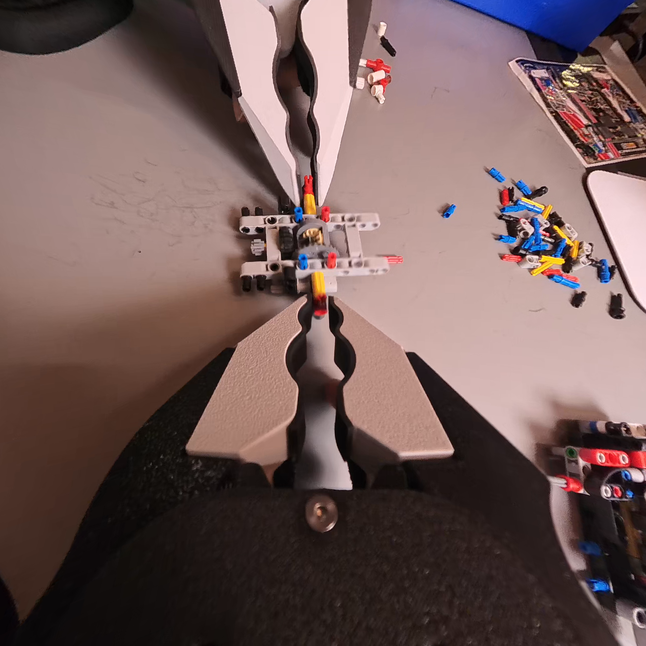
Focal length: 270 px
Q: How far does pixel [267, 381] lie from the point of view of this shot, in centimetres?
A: 8.2 cm
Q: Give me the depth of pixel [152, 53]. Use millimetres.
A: 209 mm
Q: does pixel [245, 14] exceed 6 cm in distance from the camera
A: yes
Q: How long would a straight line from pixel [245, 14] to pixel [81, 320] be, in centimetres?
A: 17.3 cm
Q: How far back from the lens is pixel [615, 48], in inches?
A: 16.4 in
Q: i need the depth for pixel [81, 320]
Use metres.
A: 0.139 m
